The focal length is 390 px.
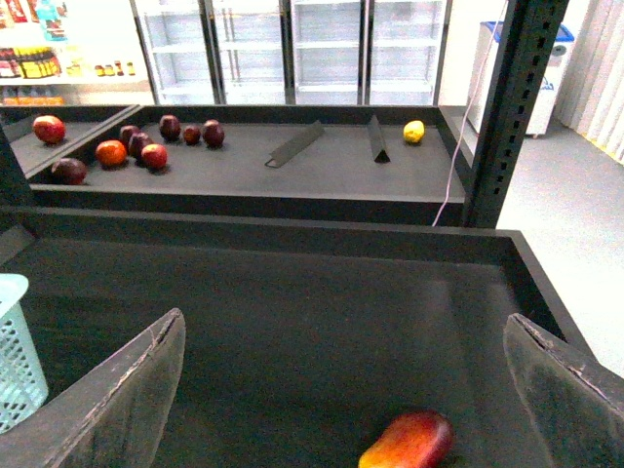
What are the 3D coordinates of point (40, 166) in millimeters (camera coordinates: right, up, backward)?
(-765, 204, -1082)

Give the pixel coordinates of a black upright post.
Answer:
[512,108]

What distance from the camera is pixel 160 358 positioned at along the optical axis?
83mm

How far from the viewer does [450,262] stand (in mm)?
788

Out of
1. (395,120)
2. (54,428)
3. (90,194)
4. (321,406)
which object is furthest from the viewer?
(395,120)

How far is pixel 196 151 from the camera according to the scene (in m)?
1.306

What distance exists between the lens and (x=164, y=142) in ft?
4.563

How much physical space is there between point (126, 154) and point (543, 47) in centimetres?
117.5

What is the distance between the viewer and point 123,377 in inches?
2.85

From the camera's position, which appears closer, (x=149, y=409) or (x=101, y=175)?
(x=149, y=409)

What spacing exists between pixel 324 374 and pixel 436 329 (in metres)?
0.209

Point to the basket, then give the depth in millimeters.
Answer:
[15, 352], 487 millimeters

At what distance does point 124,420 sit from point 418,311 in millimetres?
652

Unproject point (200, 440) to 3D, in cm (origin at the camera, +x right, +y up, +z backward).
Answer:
(-14.1, -25.5, -48.7)

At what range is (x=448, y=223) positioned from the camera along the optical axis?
85.6 centimetres

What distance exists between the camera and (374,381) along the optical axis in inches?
21.93

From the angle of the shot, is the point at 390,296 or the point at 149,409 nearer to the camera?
the point at 149,409

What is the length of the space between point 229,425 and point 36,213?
2.272 feet

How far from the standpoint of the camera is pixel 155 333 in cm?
8.5
